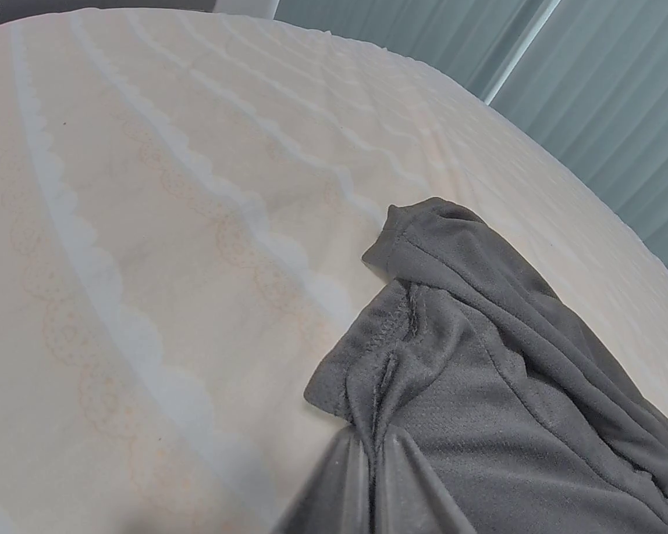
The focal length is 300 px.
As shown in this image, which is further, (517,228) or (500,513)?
(517,228)

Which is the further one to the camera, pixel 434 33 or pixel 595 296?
pixel 434 33

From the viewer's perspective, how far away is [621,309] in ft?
0.92

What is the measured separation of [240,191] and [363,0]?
6.096 ft

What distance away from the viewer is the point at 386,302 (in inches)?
5.39

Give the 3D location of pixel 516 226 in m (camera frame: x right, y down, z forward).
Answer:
(0.187, -0.043, 0.277)

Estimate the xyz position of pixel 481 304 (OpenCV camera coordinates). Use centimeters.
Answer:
(7.2, 1.9, 13.6)

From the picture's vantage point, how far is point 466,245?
0.16 meters

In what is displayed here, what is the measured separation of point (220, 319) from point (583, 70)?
5.456 ft

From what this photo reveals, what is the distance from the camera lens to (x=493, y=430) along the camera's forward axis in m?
0.10

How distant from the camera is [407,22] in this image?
4.218ft

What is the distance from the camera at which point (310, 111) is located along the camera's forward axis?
0.906 feet

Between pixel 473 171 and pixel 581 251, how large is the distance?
0.653ft

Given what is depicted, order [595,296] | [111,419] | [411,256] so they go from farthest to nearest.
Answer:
[595,296] → [411,256] → [111,419]

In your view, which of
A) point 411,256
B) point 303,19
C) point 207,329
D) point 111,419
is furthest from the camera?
point 303,19

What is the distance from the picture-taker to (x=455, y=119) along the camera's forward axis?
1.696 feet

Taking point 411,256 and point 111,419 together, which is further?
point 411,256

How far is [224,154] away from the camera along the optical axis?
18.4cm

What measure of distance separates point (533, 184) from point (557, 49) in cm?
116.9

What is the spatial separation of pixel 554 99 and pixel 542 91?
6.9cm

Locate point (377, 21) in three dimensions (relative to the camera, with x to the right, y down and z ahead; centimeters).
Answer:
(20.3, -134.1, 136.6)

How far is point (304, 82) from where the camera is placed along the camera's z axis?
1.097 feet

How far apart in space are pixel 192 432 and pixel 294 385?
3.9 centimetres
